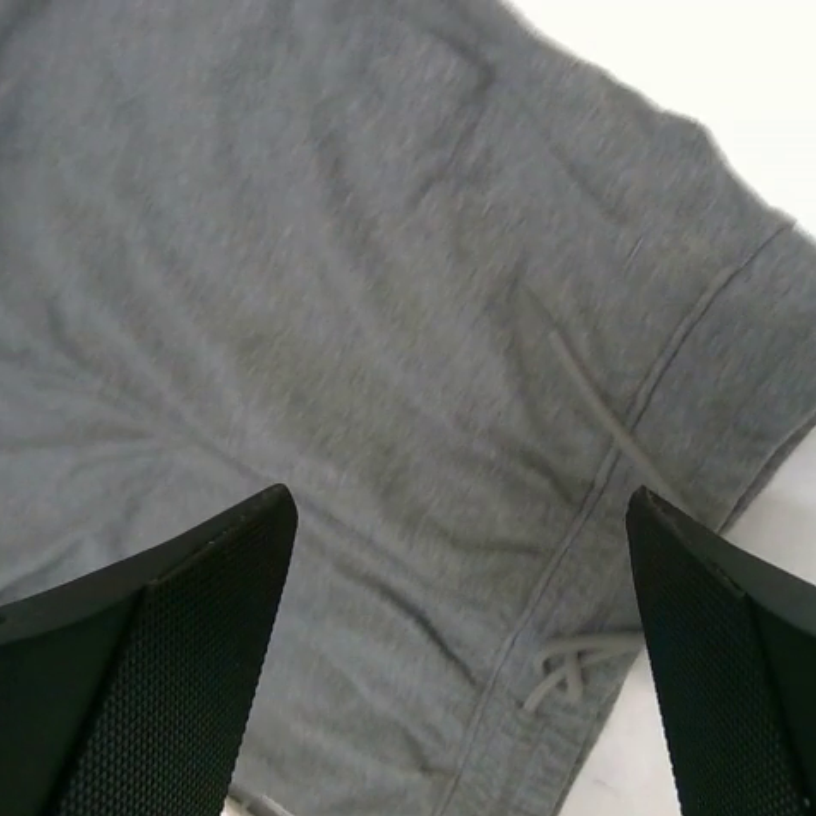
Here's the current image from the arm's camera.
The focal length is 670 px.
1. The cloth @ (264, 240): nearer than 10 centimetres to the end effector's fingertips?
A: No
B: Yes
A
